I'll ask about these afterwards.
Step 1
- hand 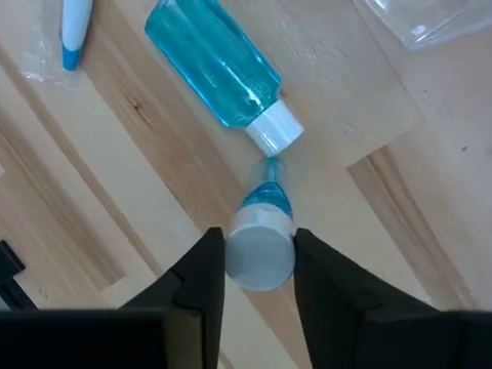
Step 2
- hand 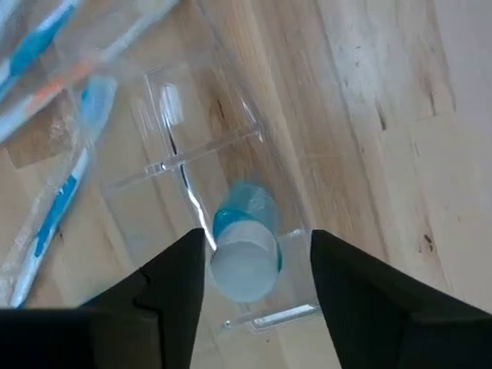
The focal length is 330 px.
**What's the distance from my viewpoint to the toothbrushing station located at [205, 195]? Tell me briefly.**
The depth is 20.1 cm.

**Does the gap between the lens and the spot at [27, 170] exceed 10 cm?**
yes

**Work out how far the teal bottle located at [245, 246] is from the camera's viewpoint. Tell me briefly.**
Estimated at 9.9 cm.

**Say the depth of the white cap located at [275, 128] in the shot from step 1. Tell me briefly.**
Its depth is about 15.9 cm.

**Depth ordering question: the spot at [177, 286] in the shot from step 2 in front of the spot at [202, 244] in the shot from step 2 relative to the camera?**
yes

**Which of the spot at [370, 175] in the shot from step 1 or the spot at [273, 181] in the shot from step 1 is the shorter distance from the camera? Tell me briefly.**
the spot at [273, 181] in the shot from step 1

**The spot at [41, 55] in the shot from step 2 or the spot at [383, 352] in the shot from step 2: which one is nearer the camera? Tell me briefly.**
The spot at [383, 352] in the shot from step 2 is closer.

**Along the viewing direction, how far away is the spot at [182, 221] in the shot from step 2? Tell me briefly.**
It's 20.6 cm away.

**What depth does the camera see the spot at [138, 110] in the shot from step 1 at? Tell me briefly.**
Depth: 18.3 cm.

